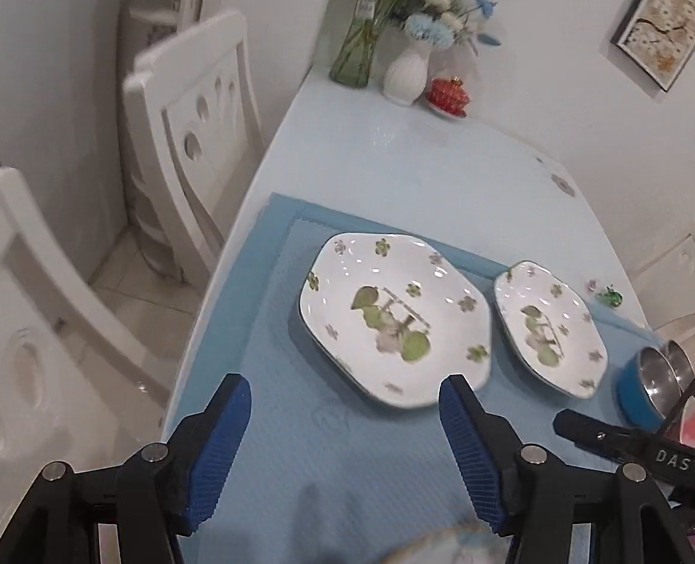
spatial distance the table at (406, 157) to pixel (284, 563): 58.8 centimeters.
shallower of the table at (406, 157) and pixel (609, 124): The table at (406, 157).
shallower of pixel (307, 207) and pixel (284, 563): Pixel (284, 563).
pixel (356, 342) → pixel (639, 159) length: 117.3 centimeters.
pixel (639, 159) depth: 85.7 centimeters.
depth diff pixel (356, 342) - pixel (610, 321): -16.5 centimeters.
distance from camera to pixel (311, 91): 67.0 centimeters.
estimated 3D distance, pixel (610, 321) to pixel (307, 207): 49.9 centimeters.
